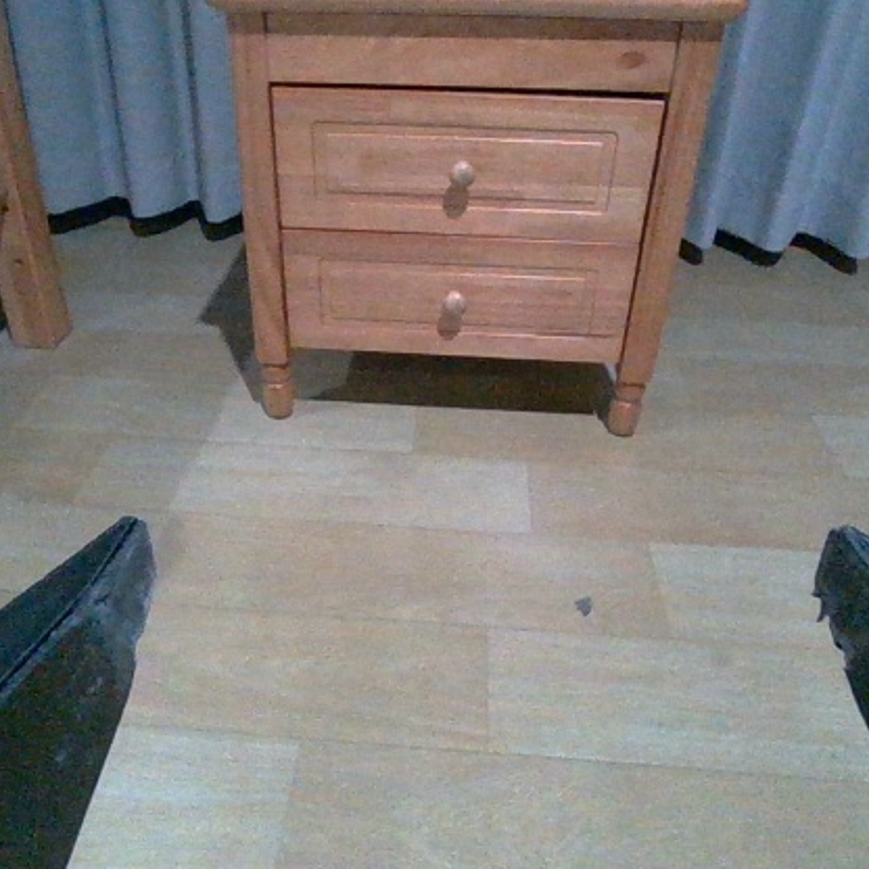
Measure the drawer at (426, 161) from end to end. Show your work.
Actual size ~ 36.8 cm
Endpoints: (275, 155), (653, 172)
Size in the image = sqrt((653 - 275)**2 + (172 - 155)**2) = 378 px
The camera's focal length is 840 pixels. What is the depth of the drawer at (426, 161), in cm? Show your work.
Depth = focal length * actual size / size in the image = 840 * 36.8 / 378 = 81.8 cm
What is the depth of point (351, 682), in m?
0.68
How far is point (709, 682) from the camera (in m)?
0.68
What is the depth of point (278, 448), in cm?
96.0
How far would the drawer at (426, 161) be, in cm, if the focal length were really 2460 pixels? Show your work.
Depth = focal length * actual size / size in the image = 2460 * 36.8 / 378 = 239.5 cm
